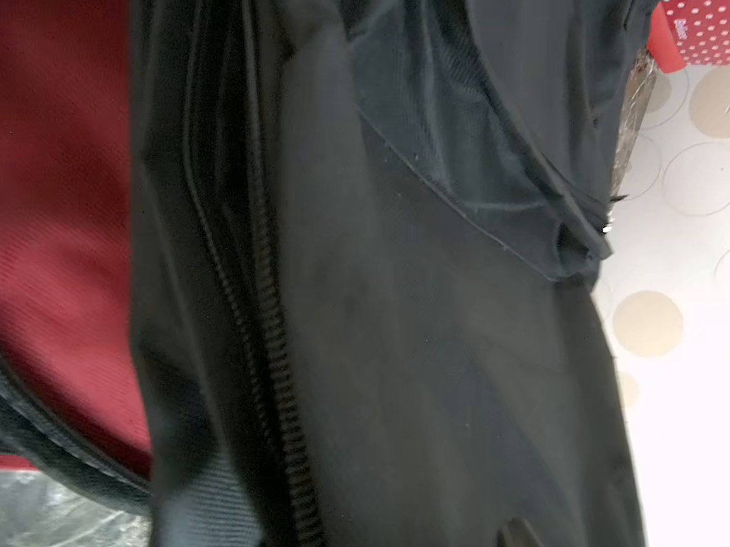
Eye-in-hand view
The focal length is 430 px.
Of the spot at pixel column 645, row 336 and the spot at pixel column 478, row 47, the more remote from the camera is the spot at pixel column 645, row 336.
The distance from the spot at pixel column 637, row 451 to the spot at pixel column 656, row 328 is 20 centimetres.
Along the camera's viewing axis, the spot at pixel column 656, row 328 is 67 centimetres out.
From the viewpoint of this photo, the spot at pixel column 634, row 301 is 69 centimetres away.
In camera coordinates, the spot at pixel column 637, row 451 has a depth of 68 centimetres.
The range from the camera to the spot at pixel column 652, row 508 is 66 centimetres.
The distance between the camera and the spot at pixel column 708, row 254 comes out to 63 centimetres.
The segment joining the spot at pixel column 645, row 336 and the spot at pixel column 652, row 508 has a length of 27 centimetres.
